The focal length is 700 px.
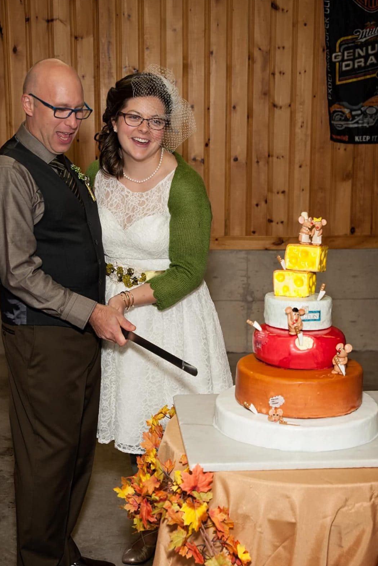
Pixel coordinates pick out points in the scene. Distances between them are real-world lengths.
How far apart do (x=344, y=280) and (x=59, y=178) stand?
3934mm

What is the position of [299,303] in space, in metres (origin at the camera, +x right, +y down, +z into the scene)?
(0.30, 0.06, 1.91)

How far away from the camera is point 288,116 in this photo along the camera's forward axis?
5701 mm

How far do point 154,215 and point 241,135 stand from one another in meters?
3.32

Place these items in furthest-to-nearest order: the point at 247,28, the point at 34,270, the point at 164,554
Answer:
the point at 247,28 > the point at 34,270 > the point at 164,554

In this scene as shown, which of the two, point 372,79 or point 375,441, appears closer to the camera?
point 375,441

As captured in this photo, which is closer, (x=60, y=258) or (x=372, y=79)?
(x=60, y=258)

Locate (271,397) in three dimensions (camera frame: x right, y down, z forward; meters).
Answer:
(0.22, 0.30, 1.85)

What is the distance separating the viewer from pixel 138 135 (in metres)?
2.50

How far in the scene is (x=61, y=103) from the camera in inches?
90.0

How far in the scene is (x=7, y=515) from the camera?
10.6 ft

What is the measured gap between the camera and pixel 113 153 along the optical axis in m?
2.65

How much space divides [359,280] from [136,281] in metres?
3.62

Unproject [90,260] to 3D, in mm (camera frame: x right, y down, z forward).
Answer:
(-335, -74, 2395)

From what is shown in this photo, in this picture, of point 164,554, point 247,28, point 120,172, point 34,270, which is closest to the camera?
point 164,554

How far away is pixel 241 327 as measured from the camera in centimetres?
585

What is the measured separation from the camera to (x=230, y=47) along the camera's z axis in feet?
18.3

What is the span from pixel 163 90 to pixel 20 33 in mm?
3508

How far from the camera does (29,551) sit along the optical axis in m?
2.36

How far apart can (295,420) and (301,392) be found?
76 millimetres

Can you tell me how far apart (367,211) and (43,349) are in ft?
13.5

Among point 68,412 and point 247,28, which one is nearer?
point 68,412

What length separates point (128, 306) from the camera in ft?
8.21
